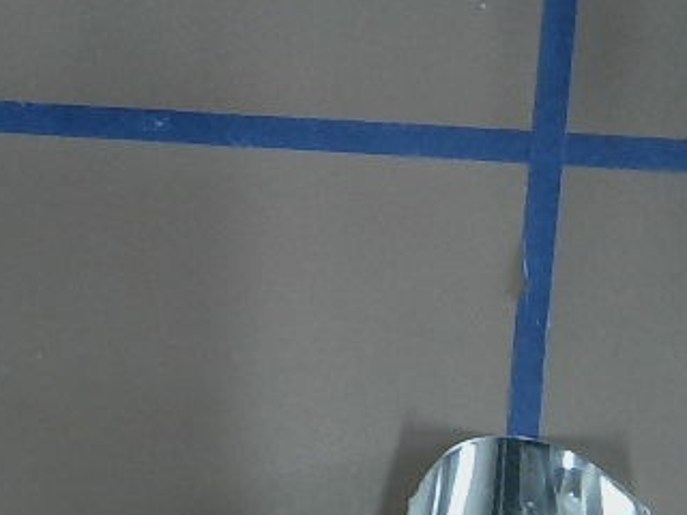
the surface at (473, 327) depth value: 0.310 meters
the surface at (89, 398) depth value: 0.309 meters
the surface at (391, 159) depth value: 0.306 meters
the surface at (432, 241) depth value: 0.308 meters
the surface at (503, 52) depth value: 0.304 meters
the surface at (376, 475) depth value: 0.313 meters
